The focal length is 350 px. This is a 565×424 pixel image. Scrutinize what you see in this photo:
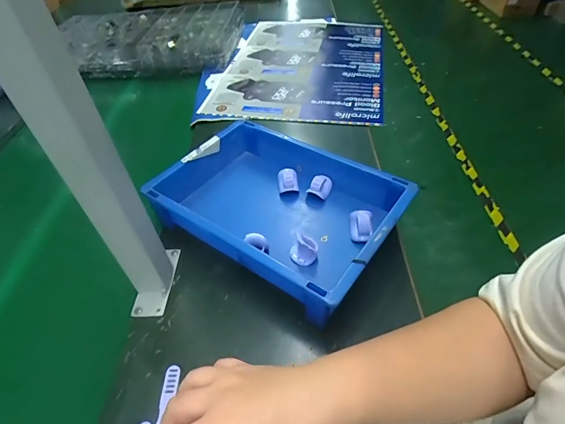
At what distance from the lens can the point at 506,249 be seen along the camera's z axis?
1.380 metres

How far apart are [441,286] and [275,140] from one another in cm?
95.4

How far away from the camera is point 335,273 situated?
1.436 ft

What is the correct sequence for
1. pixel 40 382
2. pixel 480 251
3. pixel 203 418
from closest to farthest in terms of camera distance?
pixel 203 418 → pixel 40 382 → pixel 480 251

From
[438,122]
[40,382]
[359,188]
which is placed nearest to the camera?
[359,188]

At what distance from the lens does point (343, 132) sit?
2.304 ft

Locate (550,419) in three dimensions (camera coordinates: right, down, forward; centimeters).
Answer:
(18.3, 14.2, 24.2)

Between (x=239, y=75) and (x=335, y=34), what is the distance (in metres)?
0.365

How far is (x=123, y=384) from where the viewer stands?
0.371 meters

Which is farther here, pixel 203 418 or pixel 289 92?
pixel 289 92

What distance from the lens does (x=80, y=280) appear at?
84.5 centimetres

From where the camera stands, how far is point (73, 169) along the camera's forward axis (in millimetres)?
298

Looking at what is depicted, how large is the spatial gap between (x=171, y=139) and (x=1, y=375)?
2.333ft

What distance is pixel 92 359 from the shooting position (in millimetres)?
810

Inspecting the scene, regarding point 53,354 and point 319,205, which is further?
point 53,354

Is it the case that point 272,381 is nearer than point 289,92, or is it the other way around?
point 272,381

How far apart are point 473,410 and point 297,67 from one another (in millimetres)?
794

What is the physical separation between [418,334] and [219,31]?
0.918 meters

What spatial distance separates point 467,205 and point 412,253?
448 mm

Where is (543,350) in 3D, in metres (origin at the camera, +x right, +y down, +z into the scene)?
(0.207, 0.110, 0.281)

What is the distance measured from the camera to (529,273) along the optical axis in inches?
11.82

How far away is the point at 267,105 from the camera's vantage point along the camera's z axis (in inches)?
29.88

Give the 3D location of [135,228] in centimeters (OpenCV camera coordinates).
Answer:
(-14.7, 1.7, 35.5)
